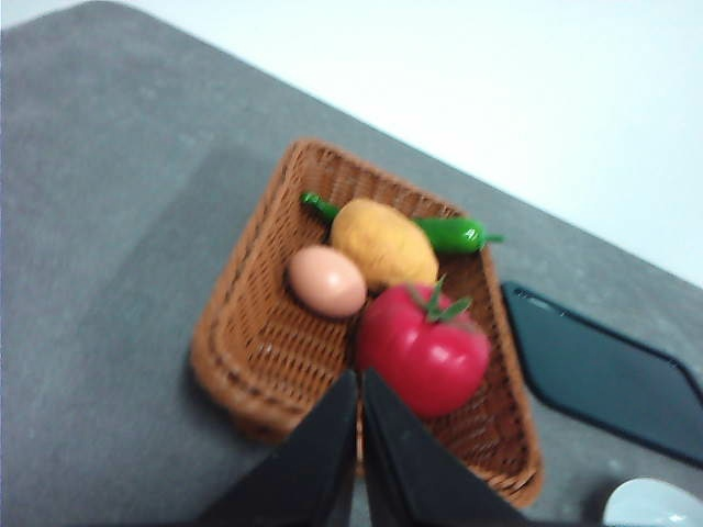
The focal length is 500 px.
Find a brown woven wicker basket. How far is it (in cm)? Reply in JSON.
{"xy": [267, 357], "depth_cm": 30.7}
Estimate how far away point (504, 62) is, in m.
0.673
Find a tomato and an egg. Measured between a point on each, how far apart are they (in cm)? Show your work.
Tomato: pixel (419, 339), depth ≈ 28.4 cm
Egg: pixel (325, 280), depth ≈ 33.3 cm
Difference across the image ≈ 6.5 cm
Depth difference = 33.3 - 28.4 = 4.9 cm
Total distance = sqrt(difference across the image^2 + depth difference^2) = sqrt(6.5^2 + 4.9^2) = 8.1 cm
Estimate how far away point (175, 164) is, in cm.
43.0
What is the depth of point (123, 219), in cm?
35.2
